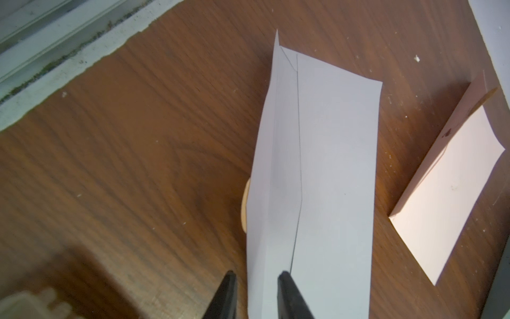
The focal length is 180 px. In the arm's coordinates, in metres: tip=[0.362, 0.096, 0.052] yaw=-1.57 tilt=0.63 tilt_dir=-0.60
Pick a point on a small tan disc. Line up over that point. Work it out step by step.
Small tan disc: at (244, 210)
Where the gripper would land: (236, 251)
Gap right in the image ≈ 0.005 m
Gap up in the image ≈ 0.027 m
Image right, in the arm's axes = (cos(yaw), sin(yaw)) = (cos(-1.57), sin(-1.57)) = (0.001, -1.000)
Image up, in the arm's axes = (-sin(yaw), cos(yaw)) = (1.000, 0.001)
Move = gap right × image right + gap up × image up = 0.005 × (0.001, -1.000) + 0.027 × (1.000, 0.001) = (0.027, -0.005) m
New position = tip + move = (0.362, 0.096) + (0.027, -0.005) = (0.389, 0.091) m
Distance to move = √(0.027² + (-0.005)²) = 0.027 m
Lined up before the move (within 0.02 m)? 0.027 ≥ 0.02, so no
